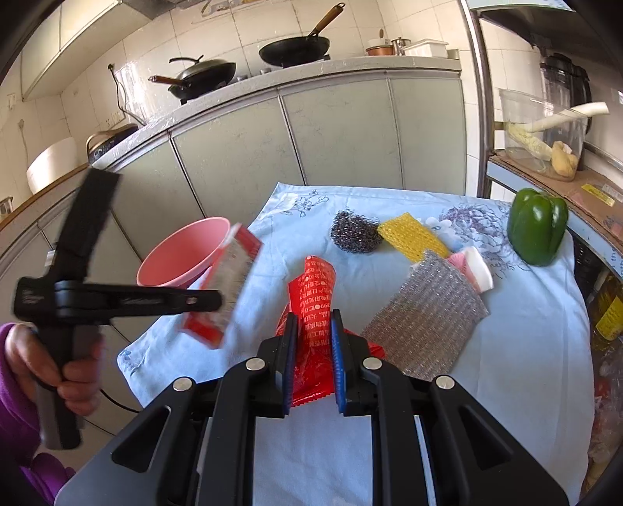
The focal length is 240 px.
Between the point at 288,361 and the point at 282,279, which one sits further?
the point at 282,279

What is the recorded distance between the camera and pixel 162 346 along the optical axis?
240 millimetres

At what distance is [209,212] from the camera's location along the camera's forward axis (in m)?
0.832

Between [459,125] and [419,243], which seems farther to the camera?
[459,125]

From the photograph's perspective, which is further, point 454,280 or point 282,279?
point 282,279

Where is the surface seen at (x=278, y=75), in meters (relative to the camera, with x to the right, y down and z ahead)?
(-0.108, -0.576, 0.593)

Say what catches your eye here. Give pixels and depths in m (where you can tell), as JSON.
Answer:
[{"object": "red plastic wrapper", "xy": [314, 304], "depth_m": 0.122}, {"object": "yellow sponge", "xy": [413, 236], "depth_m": 0.265}, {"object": "shelf", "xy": [571, 189]}, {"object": "steel wool ball", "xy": [352, 232], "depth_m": 0.272}, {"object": "green pepper", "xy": [537, 226]}, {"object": "silver scouring cloth", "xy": [426, 311], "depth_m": 0.179}]

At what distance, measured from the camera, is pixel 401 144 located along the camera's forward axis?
2.679 ft

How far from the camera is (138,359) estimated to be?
22.3 centimetres

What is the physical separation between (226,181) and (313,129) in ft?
1.156

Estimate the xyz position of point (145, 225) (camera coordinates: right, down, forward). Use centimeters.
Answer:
(-67.5, -12.8, 79.1)

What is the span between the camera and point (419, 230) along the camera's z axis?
0.269 m

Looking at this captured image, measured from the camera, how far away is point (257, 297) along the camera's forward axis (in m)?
0.282

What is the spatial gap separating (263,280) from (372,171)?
0.730m

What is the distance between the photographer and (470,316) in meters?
0.177

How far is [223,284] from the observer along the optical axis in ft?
0.723

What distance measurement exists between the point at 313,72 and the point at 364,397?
83.9 centimetres

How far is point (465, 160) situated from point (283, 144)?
0.841 m
